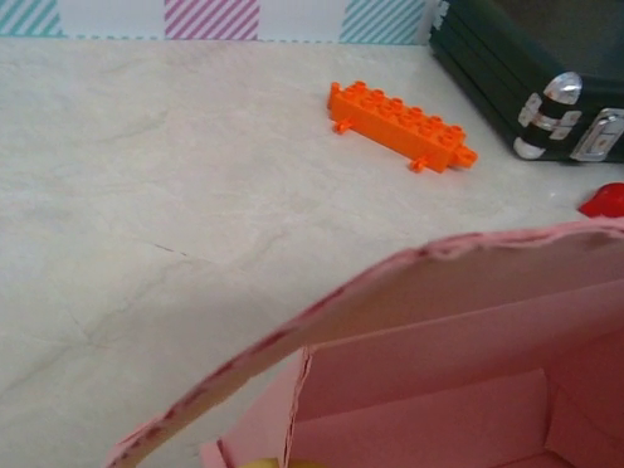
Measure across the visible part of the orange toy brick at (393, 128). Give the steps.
True size ≈ 11.6 cm
Edge pixels: (329, 99), (472, 164)
Size in the image = √((472 − 329)² + (164 − 99)²) = 157 px
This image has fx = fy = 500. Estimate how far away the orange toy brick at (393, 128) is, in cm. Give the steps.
Distance = focal length × true size ÷ size in the image = 500 × 11.6 ÷ 157 = 36.9 cm
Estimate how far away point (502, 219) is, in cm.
32.6
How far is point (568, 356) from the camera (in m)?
0.187
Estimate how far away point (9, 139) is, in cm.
30.4
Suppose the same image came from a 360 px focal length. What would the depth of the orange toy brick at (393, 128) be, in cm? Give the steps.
Distance = focal length × true size ÷ size in the image = 360 × 11.6 ÷ 157 = 26.6 cm
